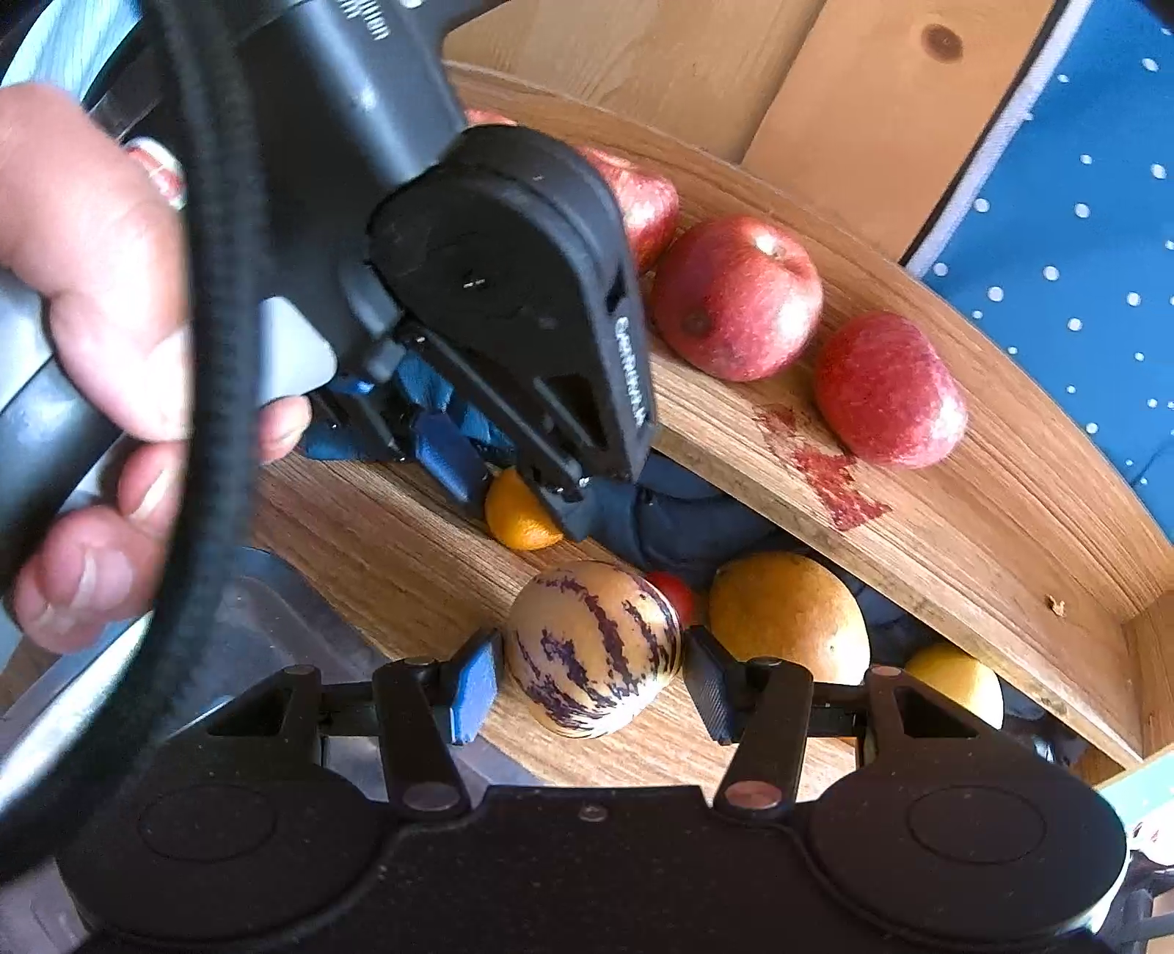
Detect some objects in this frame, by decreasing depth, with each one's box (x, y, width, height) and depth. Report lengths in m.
- dark blue cloth: [592, 454, 452, 266], 0.218 m
- red apple: [645, 571, 51, 57], 0.205 m
- orange fruit: [485, 468, 79, 83], 0.195 m
- red apple: [814, 312, 154, 156], 0.185 m
- red apple: [578, 146, 101, 127], 0.185 m
- orange fruit: [709, 552, 161, 133], 0.183 m
- red apple: [649, 215, 174, 167], 0.179 m

